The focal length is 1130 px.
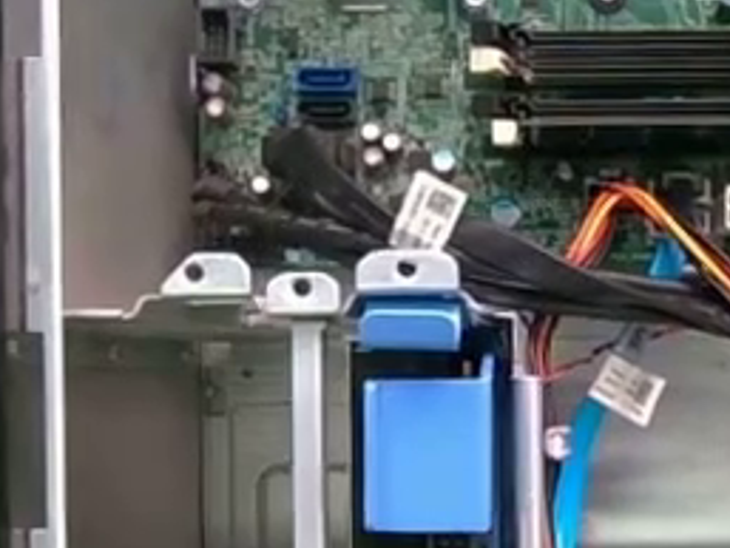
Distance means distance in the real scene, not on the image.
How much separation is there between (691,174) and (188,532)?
7.01 inches

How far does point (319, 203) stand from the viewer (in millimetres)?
289

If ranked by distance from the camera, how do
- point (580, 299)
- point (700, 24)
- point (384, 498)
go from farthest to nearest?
point (700, 24)
point (580, 299)
point (384, 498)

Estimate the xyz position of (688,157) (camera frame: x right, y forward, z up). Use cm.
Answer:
(9.4, 32.1, 3.4)

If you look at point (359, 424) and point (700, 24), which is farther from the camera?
point (700, 24)

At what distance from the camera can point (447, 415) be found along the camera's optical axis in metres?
0.191

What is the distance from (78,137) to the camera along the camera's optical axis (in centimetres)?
25.5

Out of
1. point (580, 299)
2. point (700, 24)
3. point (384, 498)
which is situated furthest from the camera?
point (700, 24)

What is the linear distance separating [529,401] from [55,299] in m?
0.081

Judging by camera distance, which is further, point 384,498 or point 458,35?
point 458,35

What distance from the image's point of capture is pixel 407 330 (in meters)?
0.189

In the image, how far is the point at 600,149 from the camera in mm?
323

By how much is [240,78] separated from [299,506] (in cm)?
18.2

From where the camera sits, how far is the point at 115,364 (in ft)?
0.928

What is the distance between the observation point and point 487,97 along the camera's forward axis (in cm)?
32.1

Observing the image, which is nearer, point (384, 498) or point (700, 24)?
point (384, 498)

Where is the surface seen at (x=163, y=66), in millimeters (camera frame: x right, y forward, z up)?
(-52, 317, 54)

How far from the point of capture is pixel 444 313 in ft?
0.620

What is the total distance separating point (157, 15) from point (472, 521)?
18.0cm

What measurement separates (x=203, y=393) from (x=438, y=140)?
0.105 meters

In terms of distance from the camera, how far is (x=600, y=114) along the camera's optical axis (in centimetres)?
31.1

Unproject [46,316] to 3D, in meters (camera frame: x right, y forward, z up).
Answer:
(-0.050, 0.191, -0.007)

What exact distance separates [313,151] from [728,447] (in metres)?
0.156
